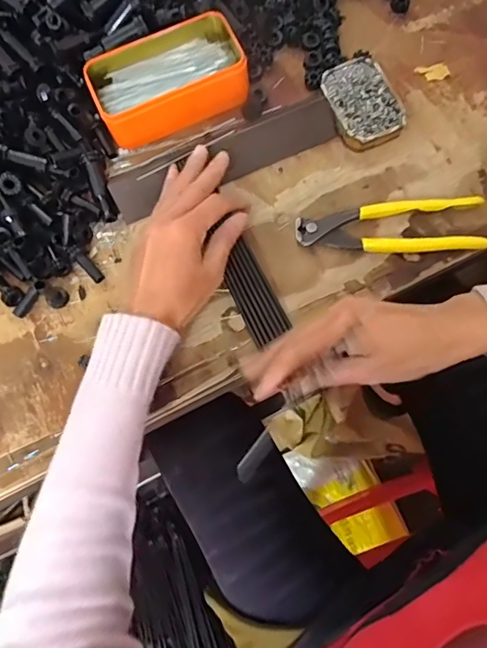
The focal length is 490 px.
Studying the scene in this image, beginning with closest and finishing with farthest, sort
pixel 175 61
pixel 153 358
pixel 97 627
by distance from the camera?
1. pixel 97 627
2. pixel 153 358
3. pixel 175 61

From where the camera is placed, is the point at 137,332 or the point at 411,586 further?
the point at 411,586

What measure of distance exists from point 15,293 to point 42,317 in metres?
0.030

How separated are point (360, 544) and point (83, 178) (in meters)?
0.915

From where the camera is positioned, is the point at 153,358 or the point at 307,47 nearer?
the point at 153,358

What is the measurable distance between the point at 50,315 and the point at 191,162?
0.183 metres

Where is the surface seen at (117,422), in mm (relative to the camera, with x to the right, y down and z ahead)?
(-85, 66, 347)

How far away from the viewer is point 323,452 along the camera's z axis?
106.6 centimetres

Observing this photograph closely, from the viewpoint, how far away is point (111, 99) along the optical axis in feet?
1.565

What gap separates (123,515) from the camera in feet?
1.151

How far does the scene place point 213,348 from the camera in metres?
0.424

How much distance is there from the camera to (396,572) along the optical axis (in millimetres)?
472

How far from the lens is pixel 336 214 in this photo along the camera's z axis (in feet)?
1.419

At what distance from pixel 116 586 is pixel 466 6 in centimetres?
60.8

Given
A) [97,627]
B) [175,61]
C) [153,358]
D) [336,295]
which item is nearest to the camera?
[97,627]

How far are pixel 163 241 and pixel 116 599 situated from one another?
248mm

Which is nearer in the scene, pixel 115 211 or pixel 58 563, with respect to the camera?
pixel 58 563

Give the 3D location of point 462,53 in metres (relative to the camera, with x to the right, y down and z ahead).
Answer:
(0.220, -0.273, 0.466)

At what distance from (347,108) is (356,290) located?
17.5 centimetres

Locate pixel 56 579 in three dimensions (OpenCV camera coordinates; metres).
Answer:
(-0.112, 0.154, 0.313)

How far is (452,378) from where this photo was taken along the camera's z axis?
1.553 ft

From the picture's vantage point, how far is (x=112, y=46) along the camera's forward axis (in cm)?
46.0

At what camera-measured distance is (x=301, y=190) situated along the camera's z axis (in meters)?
0.454
